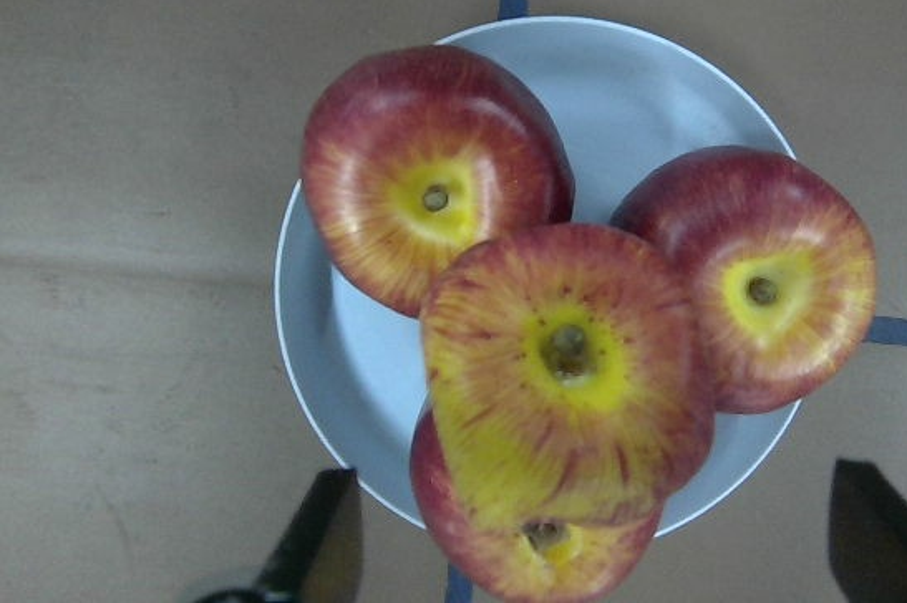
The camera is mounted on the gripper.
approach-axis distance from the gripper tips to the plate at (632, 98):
109 mm
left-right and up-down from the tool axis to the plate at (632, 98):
right: 20 mm and up: 84 mm
